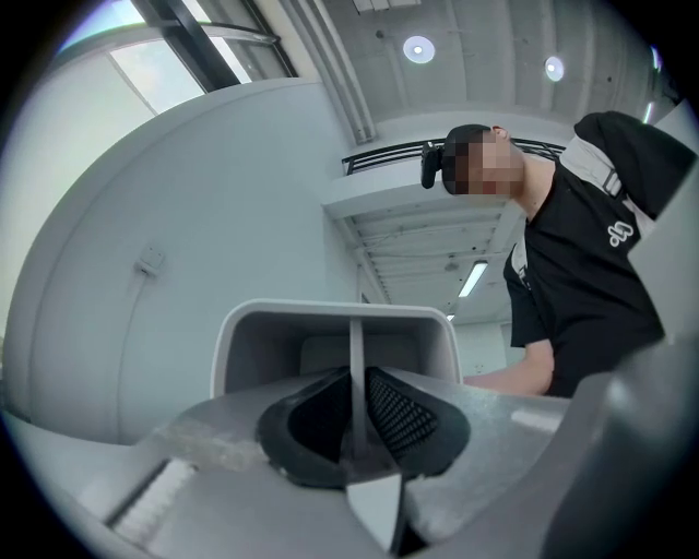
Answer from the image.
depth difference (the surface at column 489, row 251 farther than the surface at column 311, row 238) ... 0.68 m
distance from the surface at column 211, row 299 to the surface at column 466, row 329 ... 4.96 m
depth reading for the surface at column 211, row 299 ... 0.51 m
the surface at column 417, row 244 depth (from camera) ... 2.08 m
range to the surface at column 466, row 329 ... 3.84 m
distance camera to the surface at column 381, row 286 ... 3.06 m
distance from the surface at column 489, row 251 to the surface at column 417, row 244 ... 1.05 m
